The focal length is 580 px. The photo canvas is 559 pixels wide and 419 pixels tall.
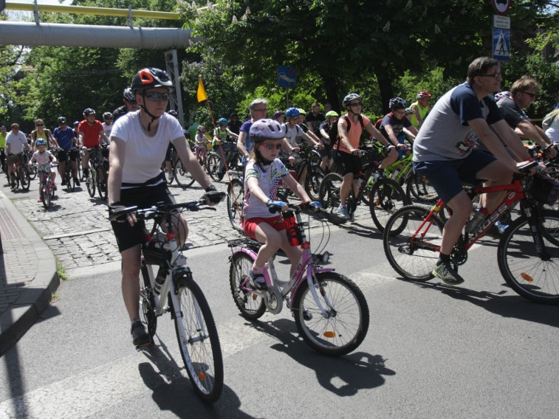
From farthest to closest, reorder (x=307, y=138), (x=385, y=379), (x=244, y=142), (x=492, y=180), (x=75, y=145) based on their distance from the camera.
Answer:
(x=75, y=145) → (x=307, y=138) → (x=244, y=142) → (x=492, y=180) → (x=385, y=379)

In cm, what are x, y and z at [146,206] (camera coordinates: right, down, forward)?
(-95, -2, 415)

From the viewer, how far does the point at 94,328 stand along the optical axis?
491 cm

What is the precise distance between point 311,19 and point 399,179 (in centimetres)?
709

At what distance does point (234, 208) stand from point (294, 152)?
5.70 feet

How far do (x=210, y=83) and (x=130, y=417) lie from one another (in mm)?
32409

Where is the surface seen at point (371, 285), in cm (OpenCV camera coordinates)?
(89, 74, 567)

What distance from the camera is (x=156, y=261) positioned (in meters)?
3.87

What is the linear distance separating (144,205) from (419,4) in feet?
39.7

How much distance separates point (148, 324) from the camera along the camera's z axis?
4300 mm

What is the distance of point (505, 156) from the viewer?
4947 millimetres

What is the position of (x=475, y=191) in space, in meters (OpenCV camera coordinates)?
(1.75, -0.16, 5.22)

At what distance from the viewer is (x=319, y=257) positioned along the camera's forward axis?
156 inches

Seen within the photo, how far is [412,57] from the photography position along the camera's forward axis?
1493 centimetres

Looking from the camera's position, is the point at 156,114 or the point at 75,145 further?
the point at 75,145

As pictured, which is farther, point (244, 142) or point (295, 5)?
point (295, 5)

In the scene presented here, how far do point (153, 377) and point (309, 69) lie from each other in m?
13.7

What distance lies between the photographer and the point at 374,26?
559 inches

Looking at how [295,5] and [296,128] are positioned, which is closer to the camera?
[296,128]

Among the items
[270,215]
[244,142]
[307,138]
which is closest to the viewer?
[270,215]

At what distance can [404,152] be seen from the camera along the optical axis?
398 inches

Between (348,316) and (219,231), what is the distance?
4.98m

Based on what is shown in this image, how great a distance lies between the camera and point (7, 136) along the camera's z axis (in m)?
16.2
